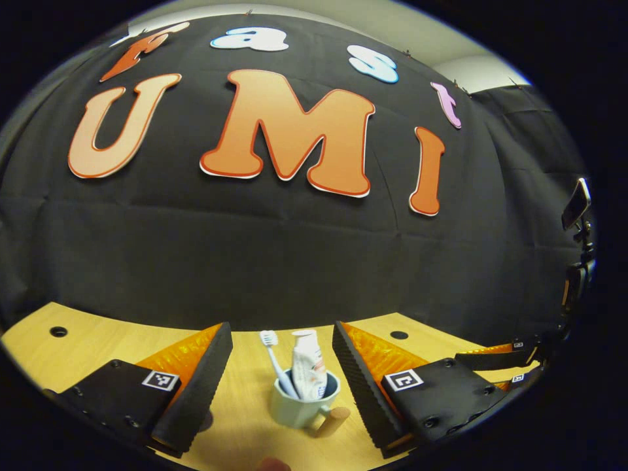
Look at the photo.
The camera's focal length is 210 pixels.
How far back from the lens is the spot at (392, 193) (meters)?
0.575 m
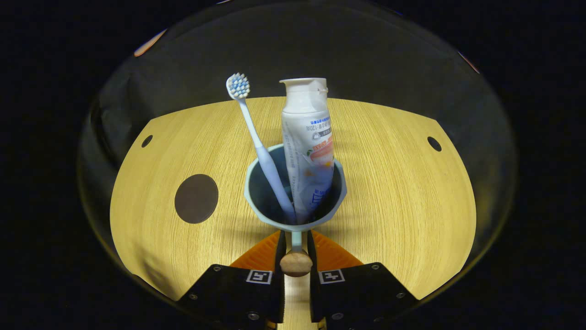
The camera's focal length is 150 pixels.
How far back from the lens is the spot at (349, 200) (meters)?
0.209 m
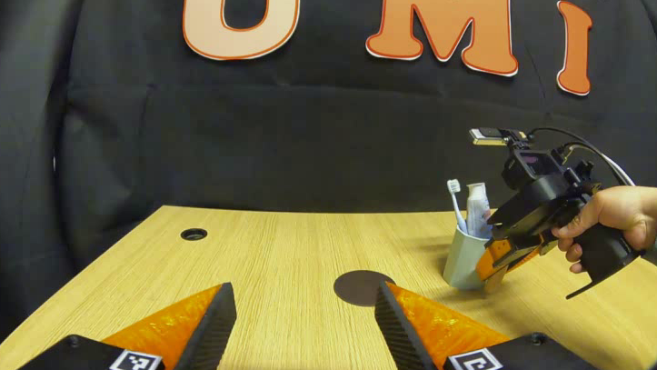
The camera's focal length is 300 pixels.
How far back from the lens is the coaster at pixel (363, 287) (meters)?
0.427 m
